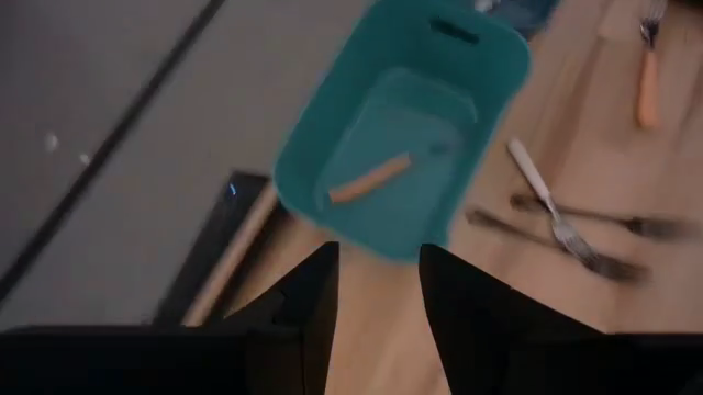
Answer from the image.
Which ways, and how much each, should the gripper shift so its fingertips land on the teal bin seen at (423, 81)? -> Approximately 82 millimetres right, 44 millimetres up and 410 millimetres forward.
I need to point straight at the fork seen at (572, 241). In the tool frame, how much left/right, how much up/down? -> Aligning the claw with the fork seen at (572, 241) in gripper coordinates takes 251 millimetres right and 135 millimetres down.
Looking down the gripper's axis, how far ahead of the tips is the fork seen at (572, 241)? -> The fork seen at (572, 241) is 286 millimetres ahead.
